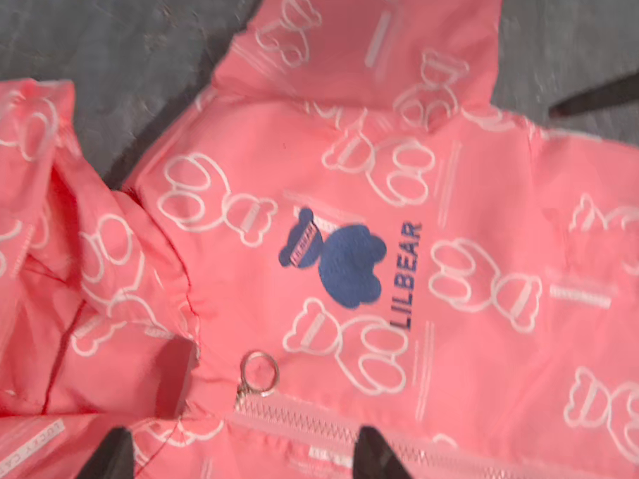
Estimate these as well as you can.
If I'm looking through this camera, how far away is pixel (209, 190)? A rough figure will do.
about 26 cm

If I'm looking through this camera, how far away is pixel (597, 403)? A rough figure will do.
about 32 cm

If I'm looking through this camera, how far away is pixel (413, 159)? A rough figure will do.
about 31 cm

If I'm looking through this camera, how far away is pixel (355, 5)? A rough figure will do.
about 33 cm

